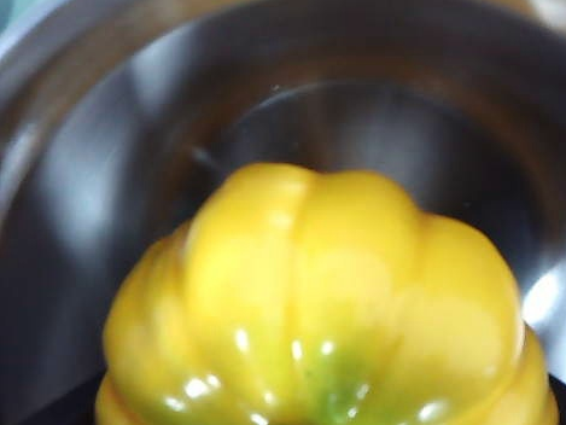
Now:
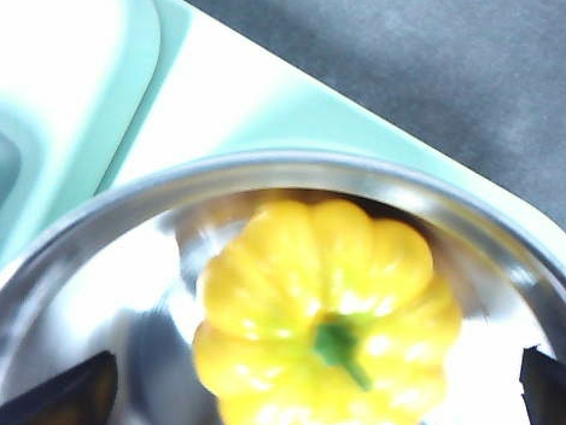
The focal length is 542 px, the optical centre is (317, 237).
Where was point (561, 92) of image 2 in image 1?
out of view
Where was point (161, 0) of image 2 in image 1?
out of view
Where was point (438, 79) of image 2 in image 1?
out of view
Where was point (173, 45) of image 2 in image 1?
out of view
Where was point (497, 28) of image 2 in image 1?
out of view
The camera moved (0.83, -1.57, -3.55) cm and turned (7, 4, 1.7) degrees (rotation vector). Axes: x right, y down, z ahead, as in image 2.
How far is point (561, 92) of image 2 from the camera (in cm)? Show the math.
Match in image 1: out of view, so can't triangulate
Depth ≈ 24.2 cm
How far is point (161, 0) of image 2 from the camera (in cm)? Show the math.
Match in image 1: out of view, so can't triangulate
Depth ≈ 17.8 cm
